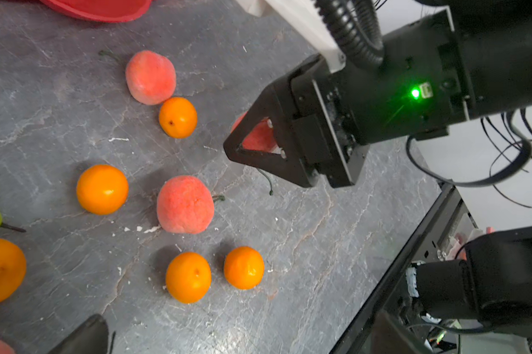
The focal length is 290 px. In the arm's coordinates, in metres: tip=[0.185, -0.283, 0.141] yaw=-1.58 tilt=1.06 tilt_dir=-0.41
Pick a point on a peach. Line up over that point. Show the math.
Peach: pixel (149, 68)
Spot straight below the gripper: (130, 320)
Offset right in the picture ≈ -0.024 m, after correcting for the viewing angle (in raw pixels, the point is right of the landing spot)
Offset up in the picture ≈ 0.168 m
Picture right, in the arm's axes = (cos(yaw), sin(yaw)) = (cos(-1.58), sin(-1.58)) = (-0.009, -1.000)
Picture up, in the arm's axes = (-sin(yaw), cos(yaw)) = (1.000, -0.009)
Move = offset right · picture right + offset up · picture up = -0.024 · (-0.009, -1.000) + 0.168 · (1.000, -0.009) = (0.168, 0.022) m
New position = tip + move = (0.185, -0.283) + (0.168, 0.022) = (0.353, -0.261) m
Length of the move = √(0.168² + 0.022²) = 0.169 m
Lined up to begin with (within 0.02 m)? 0.169 ≥ 0.02, so no
